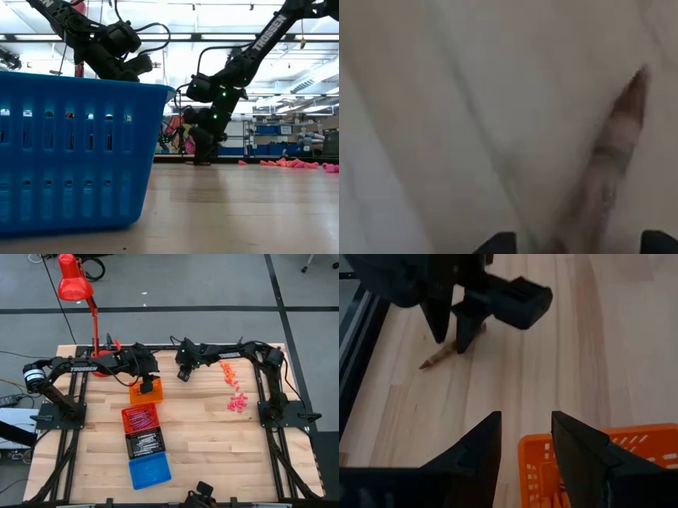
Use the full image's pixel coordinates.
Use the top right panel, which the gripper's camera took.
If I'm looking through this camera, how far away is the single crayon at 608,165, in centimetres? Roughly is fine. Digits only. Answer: 11
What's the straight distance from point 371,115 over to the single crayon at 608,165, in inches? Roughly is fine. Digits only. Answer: 2
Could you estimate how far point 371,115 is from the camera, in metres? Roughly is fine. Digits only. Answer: 0.11
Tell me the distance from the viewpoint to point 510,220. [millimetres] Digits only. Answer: 110
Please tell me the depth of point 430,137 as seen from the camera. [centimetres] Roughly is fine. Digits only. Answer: 11
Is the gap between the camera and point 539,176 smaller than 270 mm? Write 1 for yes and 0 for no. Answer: 1
